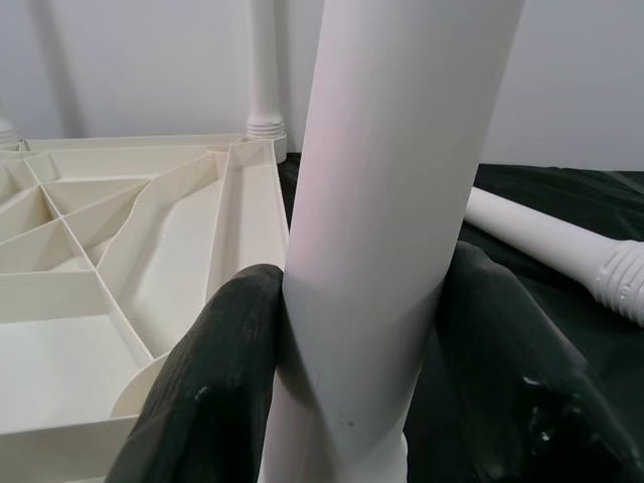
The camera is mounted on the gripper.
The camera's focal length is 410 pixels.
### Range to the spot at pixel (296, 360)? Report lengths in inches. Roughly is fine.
Looks like 3 inches.

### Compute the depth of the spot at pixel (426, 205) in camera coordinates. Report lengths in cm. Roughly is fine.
About 7 centimeters.

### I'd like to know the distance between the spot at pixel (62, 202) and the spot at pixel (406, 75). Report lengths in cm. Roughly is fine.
I'd say 38 centimeters.

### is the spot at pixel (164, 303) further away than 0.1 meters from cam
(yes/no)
Yes.

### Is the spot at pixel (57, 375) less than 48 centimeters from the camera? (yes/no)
Yes.

